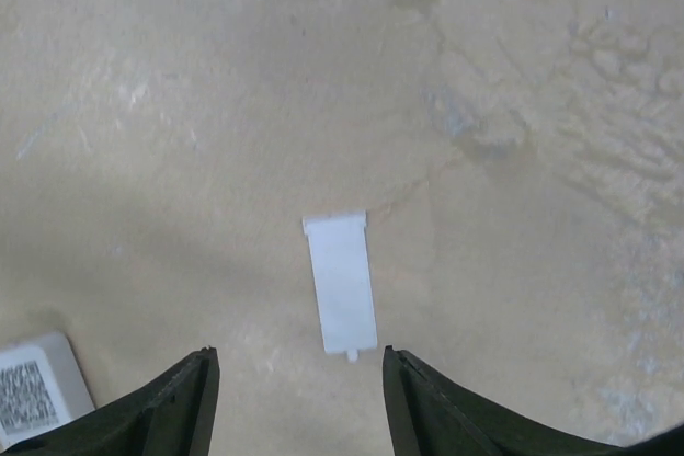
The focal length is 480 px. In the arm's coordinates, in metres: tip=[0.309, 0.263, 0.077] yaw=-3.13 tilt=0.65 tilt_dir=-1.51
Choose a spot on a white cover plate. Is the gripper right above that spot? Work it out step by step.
White cover plate: at (341, 284)
Spot straight below the gripper: (307, 302)
Gap right in the picture ≈ 0.015 m
Gap up in the picture ≈ 0.008 m
Picture right, in the arm's axes = (cos(yaw), sin(yaw)) = (cos(-3.13), sin(-3.13)) = (-1.000, -0.012)
Picture up, in the arm's axes = (-sin(yaw), cos(yaw)) = (0.012, -1.000)
Move = gap right × picture right + gap up × picture up = 0.015 × (-1.000, -0.012) + 0.008 × (0.012, -1.000) = (-0.015, -0.008) m
Target = tip + move = (0.309, 0.263) + (-0.015, -0.008) = (0.294, 0.255) m
Length of the move = √((-0.015)² + (-0.008)²) = 0.017 m
Lined up (within 0.02 m)? 0.017 < 0.02, so yes
